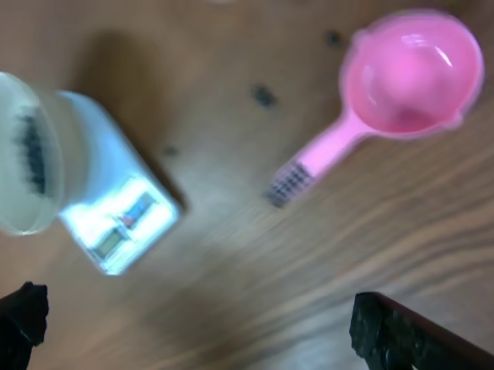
Question: As seen by the hand camera, should the hand move up or down to line up on the scoop at (x=408, y=75)?
A. up
B. down
Answer: A.

Question: How far should the hand move laterally to line up with the bowl at (x=5, y=149)?
A. right by 239 mm
B. left by 239 mm
Answer: B.

Question: Could you estimate how far the scoop at (x=408, y=75) is from the camera?
A. 597 mm
B. 213 mm
C. 357 mm
Answer: B.

Question: By how much should the gripper move forward to bring its tips level with the bowl at (x=5, y=149)?
A. 174 mm
B. 311 mm
Answer: B.

Question: With respect to the gripper, is the scoop at (x=408, y=75) located on the left or on the right?
A. right
B. left
Answer: A.

